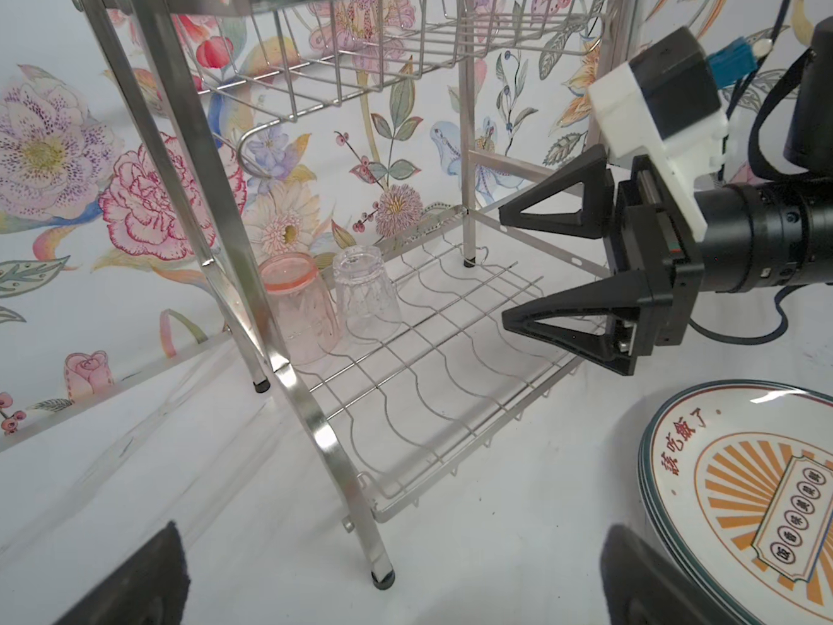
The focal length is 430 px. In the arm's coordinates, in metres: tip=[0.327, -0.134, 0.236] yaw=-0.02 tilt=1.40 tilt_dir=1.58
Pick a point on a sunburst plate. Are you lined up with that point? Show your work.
Sunburst plate: at (817, 518)
Spot straight below the gripper: below the picture
Offset right in the picture ≈ 0.262 m
Offset up in the picture ≈ 0.104 m
Picture right, in the arm's axes = (cos(yaw), sin(yaw)) = (cos(-0.02), sin(-0.02)) = (1.000, -0.020)
Picture up, in the arm's axes = (-sin(yaw), cos(yaw)) = (0.020, 1.000)
Move = offset right * picture right + offset up * picture up = 0.262 * (1.000, -0.020) + 0.104 * (0.020, 1.000) = (0.264, 0.099) m
Goal = tip + move = (0.327, -0.134) + (0.264, 0.099) = (0.591, -0.035) m
Distance to move = sqrt(0.264^2 + 0.099^2) = 0.282 m
Lined up (within 0.02 m)? 0.282 >= 0.02, so no
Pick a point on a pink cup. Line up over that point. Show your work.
Pink cup: at (297, 309)
Spot straight below the gripper: below the picture
Offset right in the picture ≈ -0.097 m
Offset up in the picture ≈ 0.261 m
Picture right, in the arm's axes = (cos(yaw), sin(yaw)) = (cos(-0.02), sin(-0.02)) = (1.000, -0.020)
Picture up, in the arm's axes = (-sin(yaw), cos(yaw)) = (0.020, 1.000)
Move = offset right * picture right + offset up * picture up = -0.097 * (1.000, -0.020) + 0.261 * (0.020, 1.000) = (-0.092, 0.263) m
Goal = tip + move = (0.327, -0.134) + (-0.092, 0.263) = (0.235, 0.129) m
Distance to move = sqrt((-0.092)^2 + 0.263^2) = 0.279 m
Lined up already (within 0.02 m)? 0.279 >= 0.02, so no
